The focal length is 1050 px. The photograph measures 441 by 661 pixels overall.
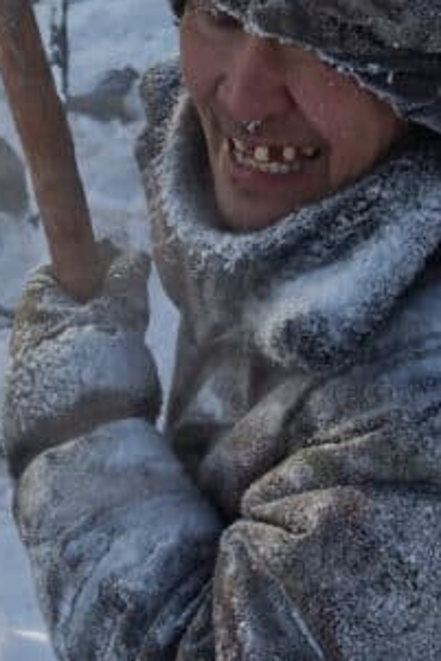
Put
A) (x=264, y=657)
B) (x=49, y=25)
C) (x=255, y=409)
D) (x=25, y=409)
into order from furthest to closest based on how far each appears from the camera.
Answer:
(x=49, y=25)
(x=25, y=409)
(x=255, y=409)
(x=264, y=657)

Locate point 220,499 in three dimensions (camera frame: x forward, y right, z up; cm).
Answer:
(115, 0, -18)

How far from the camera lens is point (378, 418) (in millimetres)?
889

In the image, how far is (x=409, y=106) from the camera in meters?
0.91

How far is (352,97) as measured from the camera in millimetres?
959

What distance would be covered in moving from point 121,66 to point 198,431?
14.7ft

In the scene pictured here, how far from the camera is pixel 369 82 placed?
0.92m

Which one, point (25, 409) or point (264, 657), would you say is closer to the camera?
point (264, 657)

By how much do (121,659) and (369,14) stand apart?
0.64 m

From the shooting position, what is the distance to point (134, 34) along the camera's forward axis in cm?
580

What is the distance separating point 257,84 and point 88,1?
5.54 meters

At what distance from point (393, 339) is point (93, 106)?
4.23 m

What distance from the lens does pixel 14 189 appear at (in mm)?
4487

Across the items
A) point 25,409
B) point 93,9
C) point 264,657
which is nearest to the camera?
point 264,657

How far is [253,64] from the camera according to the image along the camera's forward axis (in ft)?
3.28

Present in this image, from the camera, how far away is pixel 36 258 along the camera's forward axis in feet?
14.2

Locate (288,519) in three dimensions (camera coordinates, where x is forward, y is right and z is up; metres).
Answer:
(0.91, 0.06, -0.16)

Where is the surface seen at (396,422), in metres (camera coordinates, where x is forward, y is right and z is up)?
(0.87, 0.15, -0.08)

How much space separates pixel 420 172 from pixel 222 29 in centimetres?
26

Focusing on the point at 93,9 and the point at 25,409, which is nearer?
the point at 25,409

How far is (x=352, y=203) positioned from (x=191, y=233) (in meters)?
0.21

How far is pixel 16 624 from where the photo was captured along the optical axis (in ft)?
8.89

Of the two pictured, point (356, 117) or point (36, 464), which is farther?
point (36, 464)
